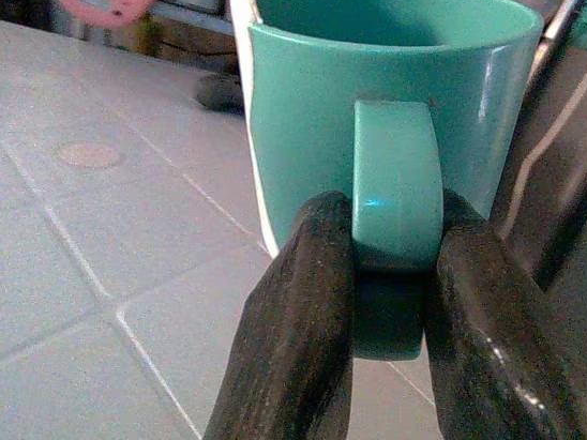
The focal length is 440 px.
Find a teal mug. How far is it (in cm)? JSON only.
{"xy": [384, 86], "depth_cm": 8.8}
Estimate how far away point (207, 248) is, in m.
0.301
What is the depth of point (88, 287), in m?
0.240
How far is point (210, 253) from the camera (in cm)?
29.8
